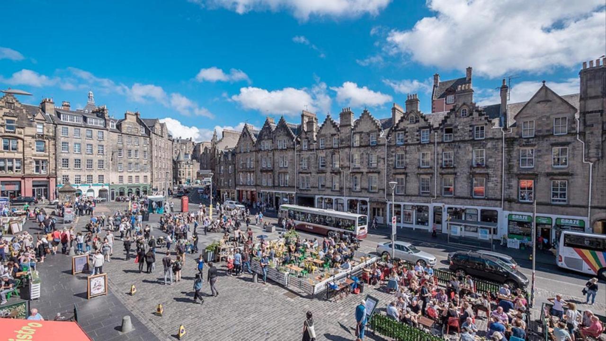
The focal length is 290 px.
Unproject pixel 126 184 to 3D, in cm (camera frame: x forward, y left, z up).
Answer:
(6025, 3646, -288)

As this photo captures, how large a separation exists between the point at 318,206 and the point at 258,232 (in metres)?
14.4

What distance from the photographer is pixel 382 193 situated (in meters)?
38.0

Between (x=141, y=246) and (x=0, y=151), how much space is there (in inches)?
1733

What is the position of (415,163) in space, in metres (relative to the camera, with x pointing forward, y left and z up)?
(35.25, -13.62, 0.89)

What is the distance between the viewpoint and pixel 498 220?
2969cm

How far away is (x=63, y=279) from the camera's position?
55.2ft

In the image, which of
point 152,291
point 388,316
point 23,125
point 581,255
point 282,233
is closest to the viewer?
point 388,316

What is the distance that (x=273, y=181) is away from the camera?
51.2 metres

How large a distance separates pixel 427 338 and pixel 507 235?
24.1 m

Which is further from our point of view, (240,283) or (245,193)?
(245,193)

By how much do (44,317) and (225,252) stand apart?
10301 mm

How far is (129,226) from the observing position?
2580 centimetres

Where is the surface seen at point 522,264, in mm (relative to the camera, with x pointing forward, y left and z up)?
(22641, -17040, -7245)

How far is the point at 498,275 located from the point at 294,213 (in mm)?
21421

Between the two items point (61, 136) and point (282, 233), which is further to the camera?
point (61, 136)

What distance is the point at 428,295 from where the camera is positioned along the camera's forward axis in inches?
539

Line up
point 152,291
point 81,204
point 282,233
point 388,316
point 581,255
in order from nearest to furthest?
point 388,316 → point 152,291 → point 581,255 → point 282,233 → point 81,204

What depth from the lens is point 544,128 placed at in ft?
90.3

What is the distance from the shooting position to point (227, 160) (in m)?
62.1

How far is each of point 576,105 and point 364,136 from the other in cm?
2140

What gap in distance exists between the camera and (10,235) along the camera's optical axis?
25.7 m

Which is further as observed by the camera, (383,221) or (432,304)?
(383,221)
